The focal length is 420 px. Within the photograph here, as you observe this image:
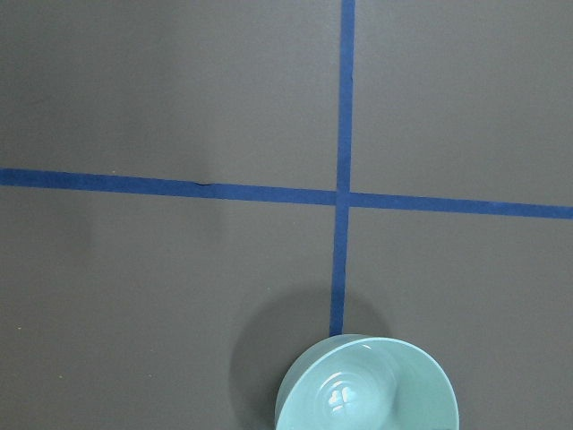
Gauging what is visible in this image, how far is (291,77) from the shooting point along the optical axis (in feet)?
0.90

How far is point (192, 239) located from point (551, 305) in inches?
11.19

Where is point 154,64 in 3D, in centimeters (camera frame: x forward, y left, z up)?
(25.4, 8.1, 9.3)

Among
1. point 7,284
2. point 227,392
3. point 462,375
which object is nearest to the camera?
point 7,284

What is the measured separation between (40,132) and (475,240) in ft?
0.99

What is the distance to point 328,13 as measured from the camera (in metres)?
0.28

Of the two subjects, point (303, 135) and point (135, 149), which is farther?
point (303, 135)

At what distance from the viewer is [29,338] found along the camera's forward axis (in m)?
0.24

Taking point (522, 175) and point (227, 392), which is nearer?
point (227, 392)

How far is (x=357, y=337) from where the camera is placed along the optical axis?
0.862ft

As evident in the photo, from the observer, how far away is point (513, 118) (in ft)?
1.04

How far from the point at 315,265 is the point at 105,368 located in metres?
0.15

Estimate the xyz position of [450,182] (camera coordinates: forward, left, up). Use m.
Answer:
(0.305, -0.121, 0.025)

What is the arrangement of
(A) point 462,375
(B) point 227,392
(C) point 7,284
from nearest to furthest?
(C) point 7,284
(B) point 227,392
(A) point 462,375

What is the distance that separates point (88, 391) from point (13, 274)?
0.271 feet

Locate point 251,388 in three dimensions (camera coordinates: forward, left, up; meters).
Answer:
(0.275, 0.023, -0.113)

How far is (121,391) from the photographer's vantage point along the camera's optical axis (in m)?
0.26

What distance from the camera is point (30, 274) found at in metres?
0.24

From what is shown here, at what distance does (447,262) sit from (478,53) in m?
0.16

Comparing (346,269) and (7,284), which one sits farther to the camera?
(346,269)

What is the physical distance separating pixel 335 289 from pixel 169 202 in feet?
0.41

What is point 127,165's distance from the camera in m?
0.25

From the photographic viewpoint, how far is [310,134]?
27.9cm
